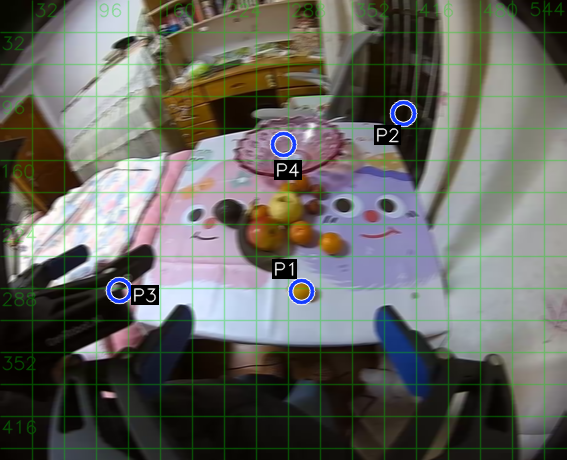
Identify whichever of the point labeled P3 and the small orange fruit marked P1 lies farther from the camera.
Of the point labeled P3 and the small orange fruit marked P1, the more remote from the camera is the small orange fruit marked P1.

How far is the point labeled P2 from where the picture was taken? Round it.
The estimated depth of the point labeled P2 from the camera is 0.68 m.

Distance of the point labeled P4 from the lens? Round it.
Measured from the camera, the point labeled P4 is 0.59 m away.

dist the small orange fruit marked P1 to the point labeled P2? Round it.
In the real scene, the small orange fruit marked P1 and the point labeled P2 are separated by 0.84 m, point to point.

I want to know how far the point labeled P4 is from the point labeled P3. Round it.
The estimated distance from the point labeled P3 to the point labeled P4 is 0.61 m.

